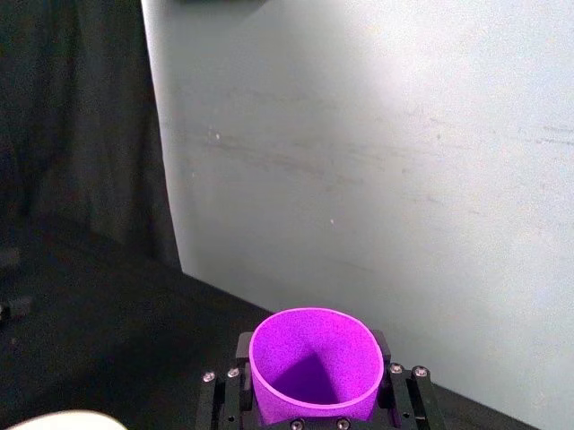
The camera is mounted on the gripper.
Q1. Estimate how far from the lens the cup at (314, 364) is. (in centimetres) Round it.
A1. 16

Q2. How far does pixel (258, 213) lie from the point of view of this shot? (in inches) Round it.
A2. 34

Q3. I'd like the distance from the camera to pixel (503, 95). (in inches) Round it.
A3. 21

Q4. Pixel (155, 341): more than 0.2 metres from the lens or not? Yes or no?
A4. Yes

